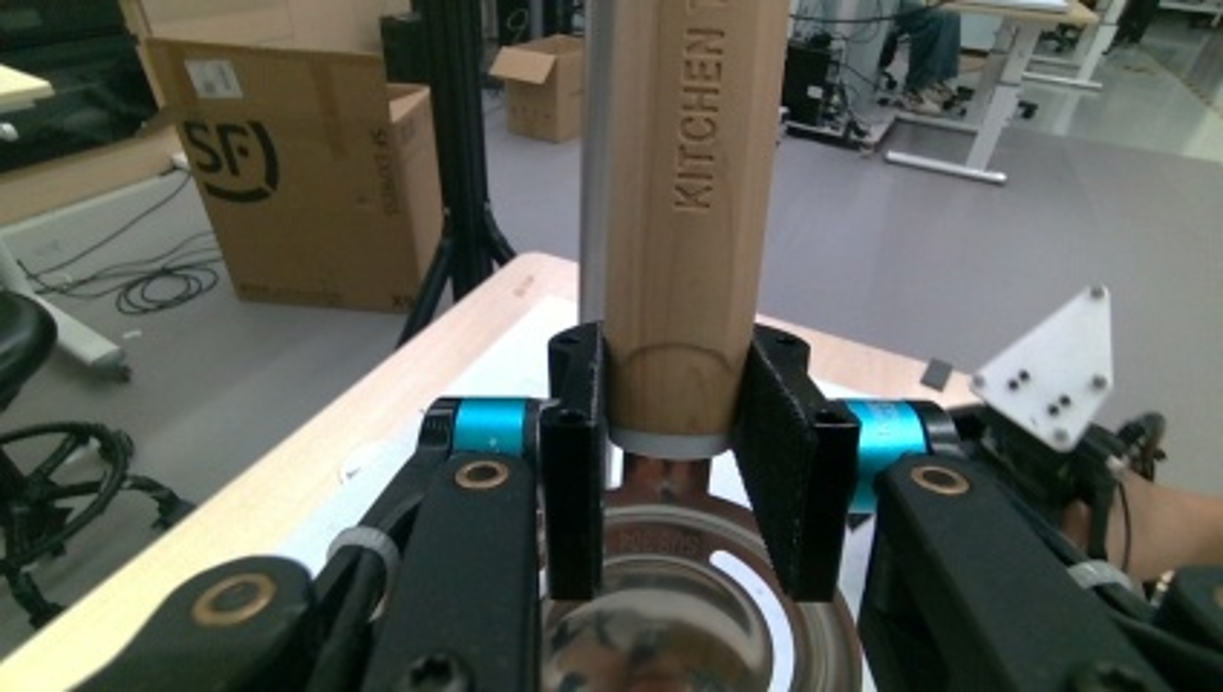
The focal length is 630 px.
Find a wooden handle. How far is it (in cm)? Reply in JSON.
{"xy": [699, 50], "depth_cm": 8.4}
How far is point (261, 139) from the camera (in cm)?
138.9
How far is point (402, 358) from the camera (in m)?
0.570
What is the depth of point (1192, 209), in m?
2.685
